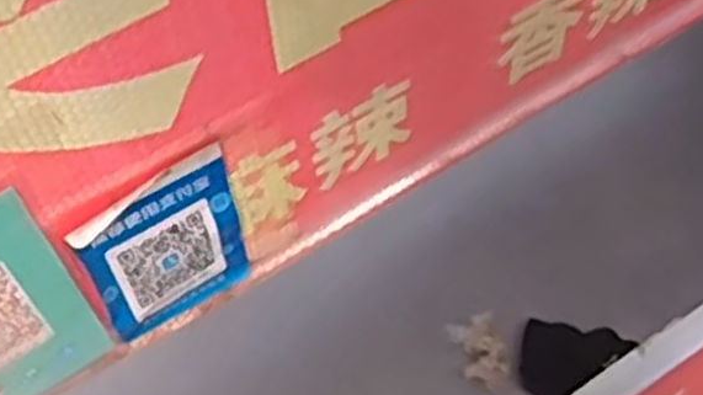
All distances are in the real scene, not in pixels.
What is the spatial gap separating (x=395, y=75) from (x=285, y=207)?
87 millimetres

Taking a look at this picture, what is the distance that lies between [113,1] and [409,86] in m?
0.183

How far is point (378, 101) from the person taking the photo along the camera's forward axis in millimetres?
488

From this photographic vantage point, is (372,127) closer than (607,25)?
Yes

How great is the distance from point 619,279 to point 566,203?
0.140m

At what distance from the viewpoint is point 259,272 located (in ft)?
1.726

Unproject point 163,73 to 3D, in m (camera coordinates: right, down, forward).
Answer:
(-0.074, -0.049, 0.387)

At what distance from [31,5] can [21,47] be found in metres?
0.017

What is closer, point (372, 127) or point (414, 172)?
point (372, 127)

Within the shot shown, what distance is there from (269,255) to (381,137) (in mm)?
88

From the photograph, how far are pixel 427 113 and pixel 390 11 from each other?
8.5cm

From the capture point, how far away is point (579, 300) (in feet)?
4.697

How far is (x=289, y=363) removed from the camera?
1530mm

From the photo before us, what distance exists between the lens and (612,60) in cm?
58.9

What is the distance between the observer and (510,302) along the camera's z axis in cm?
145.9

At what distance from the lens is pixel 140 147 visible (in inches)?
16.07

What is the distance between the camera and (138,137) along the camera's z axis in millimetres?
403

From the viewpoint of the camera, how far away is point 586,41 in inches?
21.93

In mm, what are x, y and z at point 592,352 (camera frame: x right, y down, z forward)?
(314, 203, 1247)

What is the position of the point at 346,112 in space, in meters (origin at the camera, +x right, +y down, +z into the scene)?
(-0.002, -0.041, 0.481)
